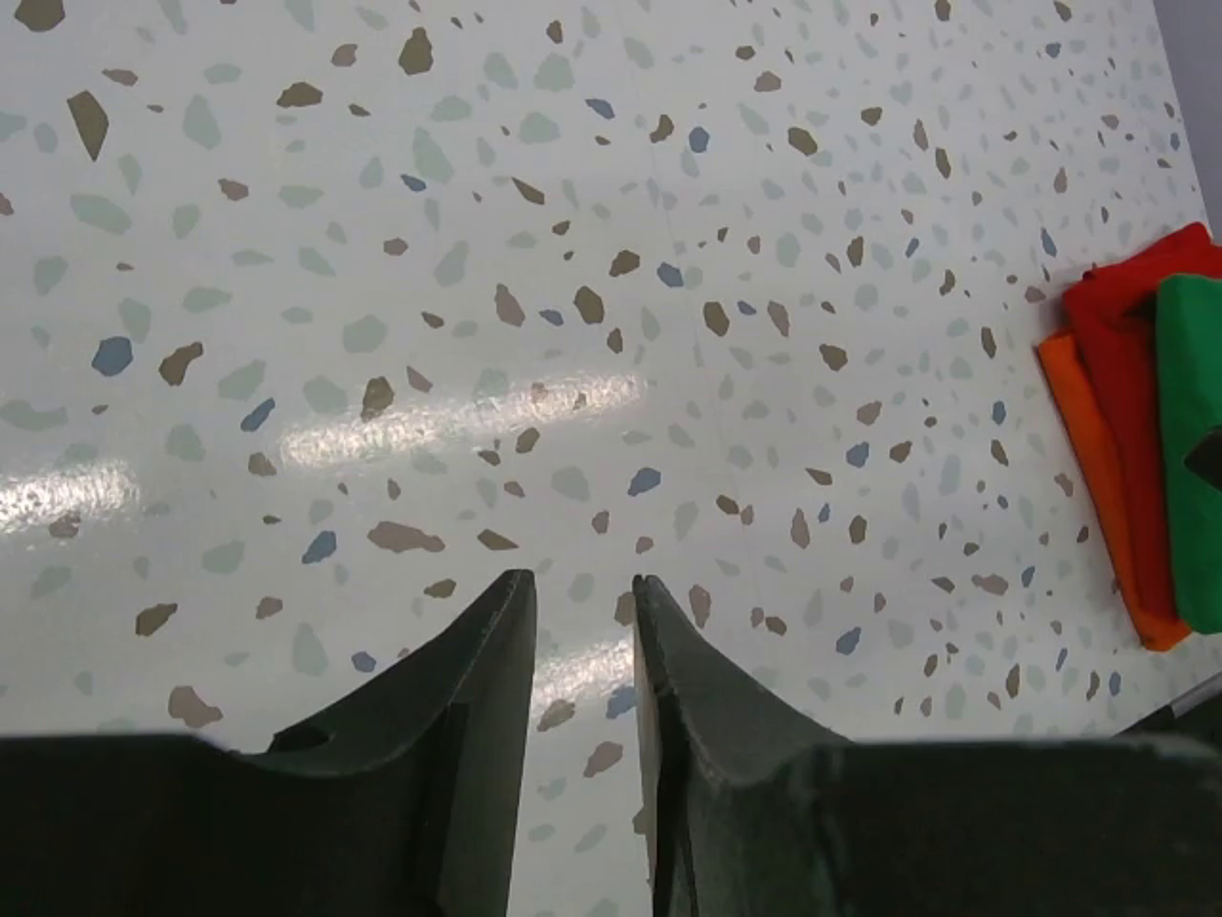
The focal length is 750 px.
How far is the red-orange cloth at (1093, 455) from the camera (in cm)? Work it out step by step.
Real size ≈ 22.0 cm
Edge pixels: (1048, 338), (1169, 648)
Apparent size = √((1169 - 1048)² + (648 - 338)²) = 333 px
Depth = focal length · real size / apparent size = 750 · 22.0 / 333 = 49.5 cm
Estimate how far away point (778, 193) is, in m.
0.416
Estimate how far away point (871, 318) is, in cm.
43.4
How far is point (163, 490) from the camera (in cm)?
27.7
